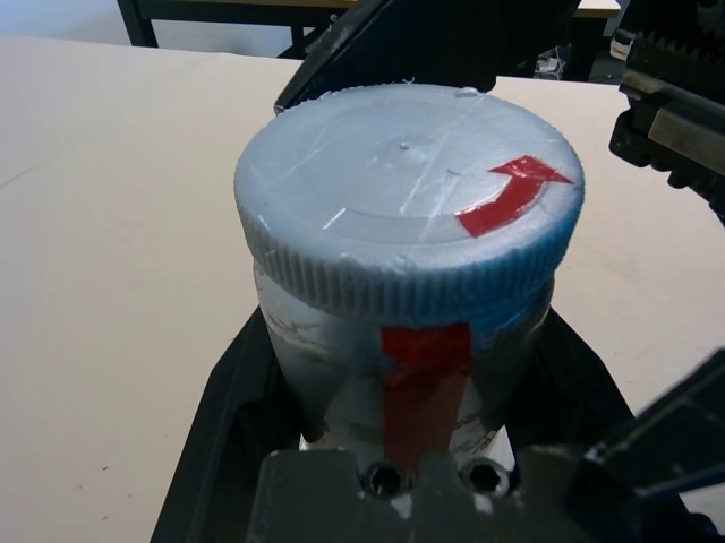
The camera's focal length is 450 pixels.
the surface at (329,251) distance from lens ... 6.3 cm.
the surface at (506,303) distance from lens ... 6.6 cm.
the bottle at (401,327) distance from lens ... 6.6 cm.
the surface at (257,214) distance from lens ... 6.7 cm.
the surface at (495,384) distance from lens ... 8.2 cm.
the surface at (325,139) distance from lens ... 8.0 cm.
